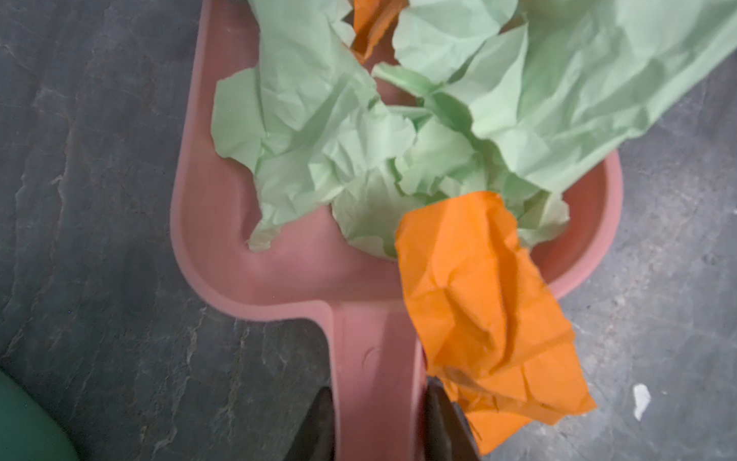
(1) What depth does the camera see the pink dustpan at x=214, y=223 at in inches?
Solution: In camera coordinates, the pink dustpan at x=214, y=223 has a depth of 5.0 inches.
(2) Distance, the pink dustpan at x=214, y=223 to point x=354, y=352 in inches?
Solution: A string stretched from the pink dustpan at x=214, y=223 to point x=354, y=352 would measure 2.7 inches.
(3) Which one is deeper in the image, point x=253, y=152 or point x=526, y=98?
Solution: Comparing how far point x=526, y=98 and point x=253, y=152 are from the camera, the farther is point x=253, y=152.
